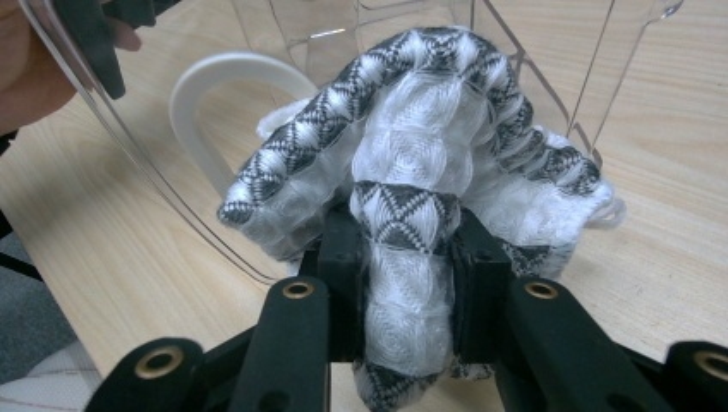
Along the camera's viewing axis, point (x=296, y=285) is 7.1 cm out.
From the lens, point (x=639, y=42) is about 23.1 cm away.
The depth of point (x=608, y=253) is 15.5 cm.
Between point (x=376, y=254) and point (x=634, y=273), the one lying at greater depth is point (x=634, y=273).
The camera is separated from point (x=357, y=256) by 7.5 cm.
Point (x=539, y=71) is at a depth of 23.4 cm.
